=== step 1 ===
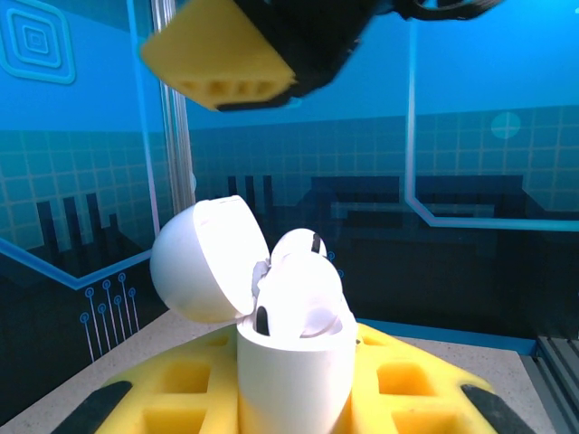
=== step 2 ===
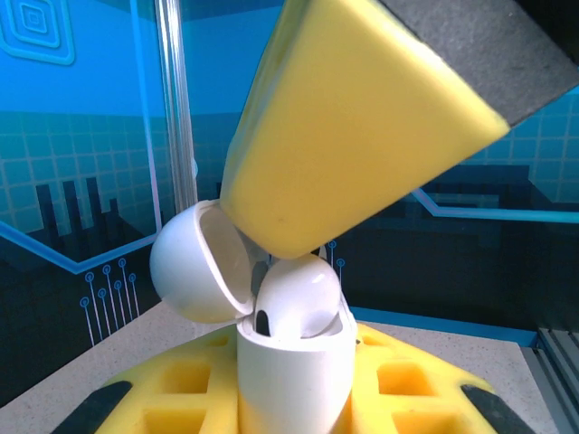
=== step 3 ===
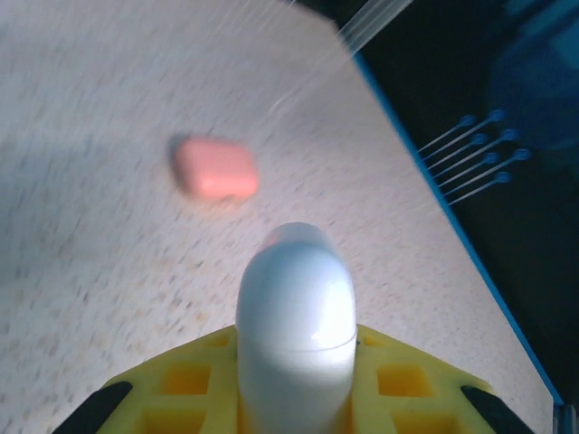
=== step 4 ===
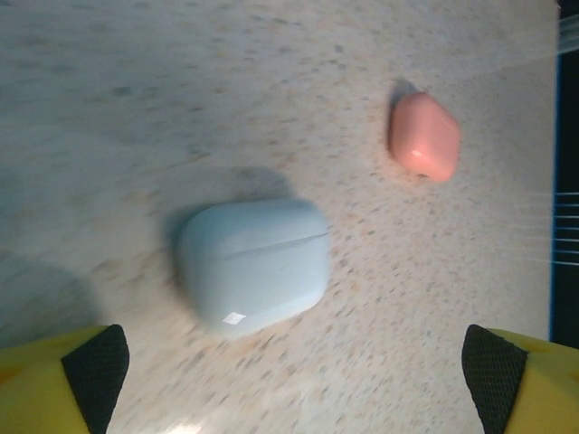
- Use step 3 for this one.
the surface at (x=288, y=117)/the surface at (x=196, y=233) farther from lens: surface at (x=288, y=117)
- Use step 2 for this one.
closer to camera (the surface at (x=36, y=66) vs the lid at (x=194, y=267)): lid at (x=194, y=267)
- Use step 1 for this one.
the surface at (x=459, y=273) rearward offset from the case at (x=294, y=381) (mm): 606
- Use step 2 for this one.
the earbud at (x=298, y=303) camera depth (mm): 58
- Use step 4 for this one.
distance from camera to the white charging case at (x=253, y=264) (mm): 113
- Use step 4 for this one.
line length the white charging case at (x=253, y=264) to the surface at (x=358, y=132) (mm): 104
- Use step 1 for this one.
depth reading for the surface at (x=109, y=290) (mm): 654
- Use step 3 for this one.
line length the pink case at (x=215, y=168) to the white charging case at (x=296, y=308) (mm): 187
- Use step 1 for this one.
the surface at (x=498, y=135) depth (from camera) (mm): 591
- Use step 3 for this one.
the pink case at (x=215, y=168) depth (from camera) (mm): 230
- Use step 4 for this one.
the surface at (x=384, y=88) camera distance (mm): 201
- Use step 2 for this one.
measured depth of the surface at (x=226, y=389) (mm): 59
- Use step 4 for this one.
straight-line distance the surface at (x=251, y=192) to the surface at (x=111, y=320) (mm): 65
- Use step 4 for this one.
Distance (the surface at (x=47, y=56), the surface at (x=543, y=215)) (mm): 557
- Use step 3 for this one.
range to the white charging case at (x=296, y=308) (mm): 55
